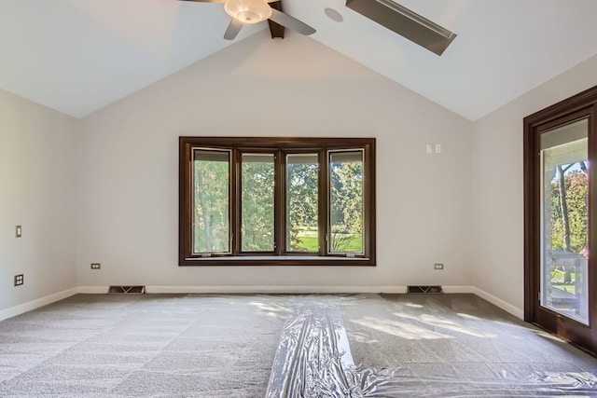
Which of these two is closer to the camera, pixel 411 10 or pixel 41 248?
pixel 411 10

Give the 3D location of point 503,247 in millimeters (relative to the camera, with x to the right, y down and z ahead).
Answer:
(2373, 562, 3676)

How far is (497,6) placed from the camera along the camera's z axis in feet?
8.08

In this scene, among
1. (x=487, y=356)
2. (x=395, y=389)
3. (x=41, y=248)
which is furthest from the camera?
(x=41, y=248)

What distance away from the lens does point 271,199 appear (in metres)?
4.55

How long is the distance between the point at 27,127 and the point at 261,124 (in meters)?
2.69

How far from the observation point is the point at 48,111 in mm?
3877

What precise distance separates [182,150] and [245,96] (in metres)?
1.13

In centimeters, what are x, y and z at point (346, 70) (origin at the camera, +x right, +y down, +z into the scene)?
(66, -176, 433)

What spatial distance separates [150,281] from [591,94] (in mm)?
5040

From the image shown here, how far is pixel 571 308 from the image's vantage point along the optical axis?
9.13 feet

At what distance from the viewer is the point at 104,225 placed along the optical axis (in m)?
4.29

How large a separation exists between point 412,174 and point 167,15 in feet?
11.4

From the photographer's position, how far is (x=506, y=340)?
2.79m

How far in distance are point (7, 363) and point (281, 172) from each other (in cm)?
332

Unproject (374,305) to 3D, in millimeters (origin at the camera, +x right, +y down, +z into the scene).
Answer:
(898, 1255, 3744)

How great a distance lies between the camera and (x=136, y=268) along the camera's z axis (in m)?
4.29

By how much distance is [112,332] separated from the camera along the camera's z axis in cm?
300

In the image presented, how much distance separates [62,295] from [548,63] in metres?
5.86

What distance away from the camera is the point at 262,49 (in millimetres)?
4363

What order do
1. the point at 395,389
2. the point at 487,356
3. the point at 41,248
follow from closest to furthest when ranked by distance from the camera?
the point at 395,389, the point at 487,356, the point at 41,248

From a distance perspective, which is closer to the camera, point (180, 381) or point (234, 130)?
point (180, 381)
